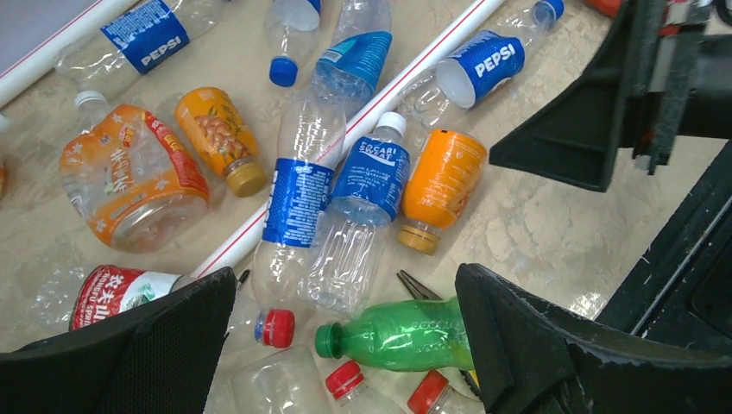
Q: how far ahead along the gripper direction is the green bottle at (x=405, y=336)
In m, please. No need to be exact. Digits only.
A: 0.05
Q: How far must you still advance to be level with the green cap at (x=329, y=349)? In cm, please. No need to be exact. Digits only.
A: 5
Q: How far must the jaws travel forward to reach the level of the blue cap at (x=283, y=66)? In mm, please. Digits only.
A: 313
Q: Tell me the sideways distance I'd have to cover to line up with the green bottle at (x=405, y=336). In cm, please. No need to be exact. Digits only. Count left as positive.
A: -4
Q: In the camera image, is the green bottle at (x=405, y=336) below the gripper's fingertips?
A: yes
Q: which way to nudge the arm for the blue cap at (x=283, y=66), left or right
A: left
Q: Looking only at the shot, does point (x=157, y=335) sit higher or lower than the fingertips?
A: lower
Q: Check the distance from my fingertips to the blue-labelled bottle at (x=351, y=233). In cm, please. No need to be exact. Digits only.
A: 18
